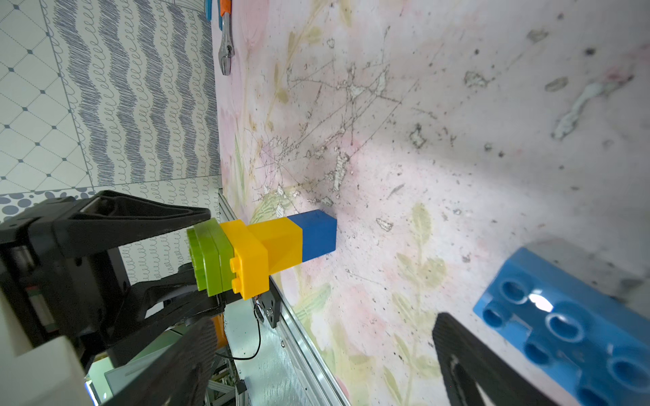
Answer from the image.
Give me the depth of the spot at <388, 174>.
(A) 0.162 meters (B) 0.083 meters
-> A
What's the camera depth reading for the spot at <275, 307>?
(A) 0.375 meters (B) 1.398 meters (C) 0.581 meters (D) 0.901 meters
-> A
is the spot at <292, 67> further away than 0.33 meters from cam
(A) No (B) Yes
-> A
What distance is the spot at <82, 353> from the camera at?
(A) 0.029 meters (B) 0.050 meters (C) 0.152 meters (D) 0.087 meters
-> C
